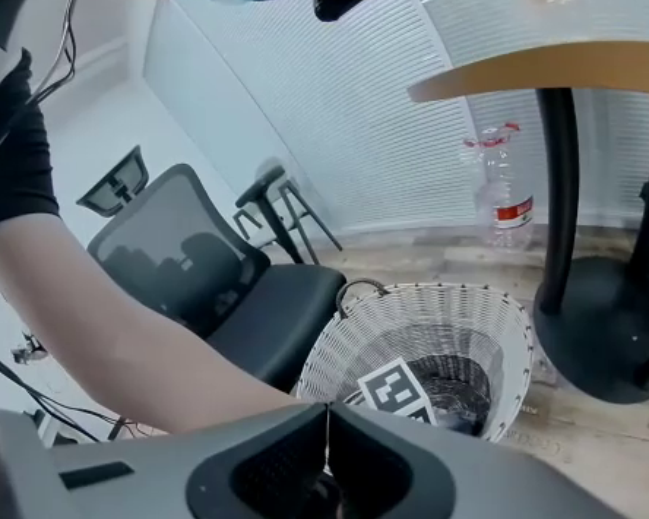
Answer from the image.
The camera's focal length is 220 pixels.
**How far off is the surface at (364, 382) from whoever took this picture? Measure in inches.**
9.9

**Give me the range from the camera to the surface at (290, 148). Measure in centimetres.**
141.5

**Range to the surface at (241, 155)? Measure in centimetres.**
168.6

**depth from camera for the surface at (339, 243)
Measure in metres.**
1.735

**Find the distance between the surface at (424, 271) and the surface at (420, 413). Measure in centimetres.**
92.8

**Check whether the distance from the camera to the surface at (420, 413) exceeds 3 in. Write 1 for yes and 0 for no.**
1

